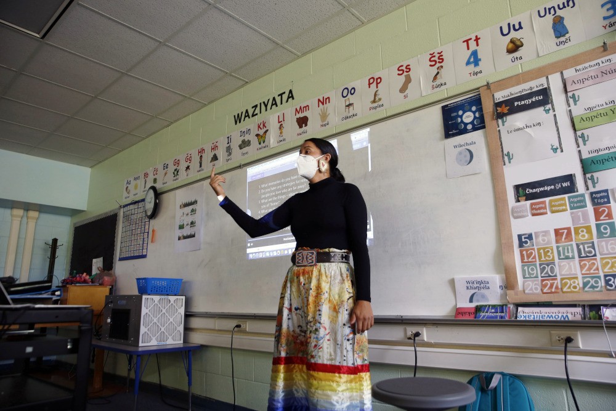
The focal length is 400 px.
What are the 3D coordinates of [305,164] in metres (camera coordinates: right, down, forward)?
(-0.01, -0.20, 1.97)

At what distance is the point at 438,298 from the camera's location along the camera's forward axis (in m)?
2.03

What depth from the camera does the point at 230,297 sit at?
3.16 metres

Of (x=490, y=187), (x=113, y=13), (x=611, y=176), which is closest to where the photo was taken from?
(x=611, y=176)

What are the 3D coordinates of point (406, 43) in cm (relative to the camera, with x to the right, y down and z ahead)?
(60, -98, 244)

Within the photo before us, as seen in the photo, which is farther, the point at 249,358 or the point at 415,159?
the point at 249,358

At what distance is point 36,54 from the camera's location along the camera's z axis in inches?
122

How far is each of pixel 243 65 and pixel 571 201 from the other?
2.49 m

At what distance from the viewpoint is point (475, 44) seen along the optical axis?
7.00ft

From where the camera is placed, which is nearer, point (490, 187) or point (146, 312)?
point (490, 187)

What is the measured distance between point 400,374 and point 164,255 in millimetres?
2649

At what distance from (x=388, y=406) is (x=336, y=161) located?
4.29ft

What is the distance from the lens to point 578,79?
1.77 meters

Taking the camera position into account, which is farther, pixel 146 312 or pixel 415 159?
pixel 146 312

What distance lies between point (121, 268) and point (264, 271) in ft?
7.75

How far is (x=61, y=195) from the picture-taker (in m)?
5.24

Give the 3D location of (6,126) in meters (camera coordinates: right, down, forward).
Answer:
(-3.24, -0.85, 4.31)

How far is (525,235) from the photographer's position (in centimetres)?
182

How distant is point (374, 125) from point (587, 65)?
1.09 m

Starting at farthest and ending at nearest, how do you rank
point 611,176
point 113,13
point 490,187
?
point 113,13
point 490,187
point 611,176

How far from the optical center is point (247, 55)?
3105 millimetres

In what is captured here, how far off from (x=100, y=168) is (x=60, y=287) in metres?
1.86

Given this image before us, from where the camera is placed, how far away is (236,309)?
121 inches
